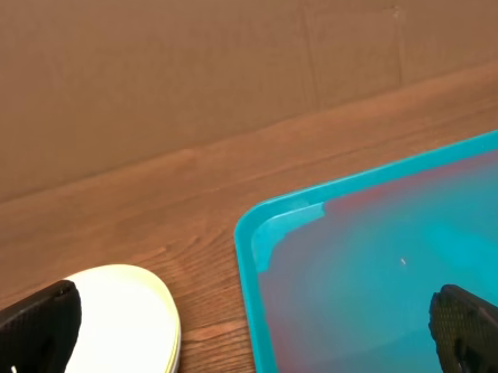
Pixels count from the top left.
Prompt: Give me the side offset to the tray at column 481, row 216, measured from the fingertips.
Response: Roughly 19.9 cm right.

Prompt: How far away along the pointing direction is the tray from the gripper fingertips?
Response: Approximately 20.0 cm.

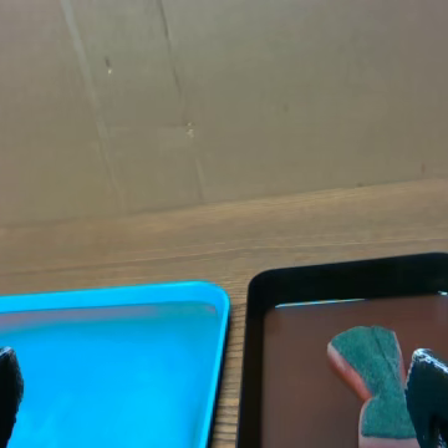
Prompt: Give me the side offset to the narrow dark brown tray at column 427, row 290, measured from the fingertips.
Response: Roughly 19.0 cm right.

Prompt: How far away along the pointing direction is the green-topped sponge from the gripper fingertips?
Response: Approximately 15.1 cm.

